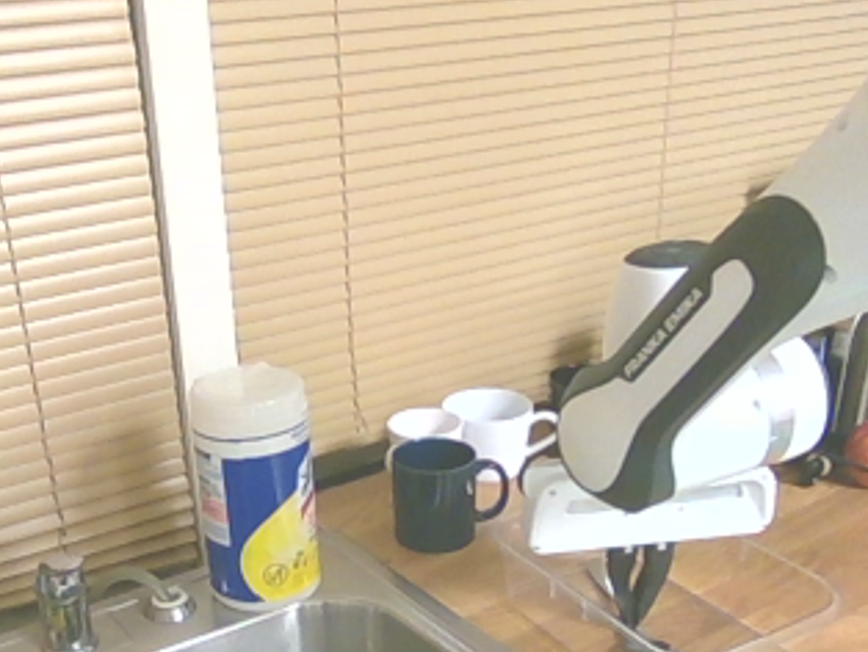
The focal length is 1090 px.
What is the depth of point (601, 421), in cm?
68.0
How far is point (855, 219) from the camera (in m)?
0.523
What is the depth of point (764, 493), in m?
0.854
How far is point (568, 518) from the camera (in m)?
0.869
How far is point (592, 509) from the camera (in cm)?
86.8
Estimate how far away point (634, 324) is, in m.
0.766
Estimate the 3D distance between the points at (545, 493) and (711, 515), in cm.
13.8
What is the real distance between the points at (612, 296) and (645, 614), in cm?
30.2
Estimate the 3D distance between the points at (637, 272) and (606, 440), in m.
0.146
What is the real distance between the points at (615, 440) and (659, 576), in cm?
28.5
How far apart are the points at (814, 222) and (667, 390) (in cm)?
12.8
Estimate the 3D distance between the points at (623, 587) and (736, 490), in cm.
12.4
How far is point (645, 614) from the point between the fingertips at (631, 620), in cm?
2.0
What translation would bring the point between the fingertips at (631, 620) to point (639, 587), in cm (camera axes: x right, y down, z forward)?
0.0, -3.2, -2.3
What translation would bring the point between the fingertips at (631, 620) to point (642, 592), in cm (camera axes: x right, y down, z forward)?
0.0, -2.8, -3.0
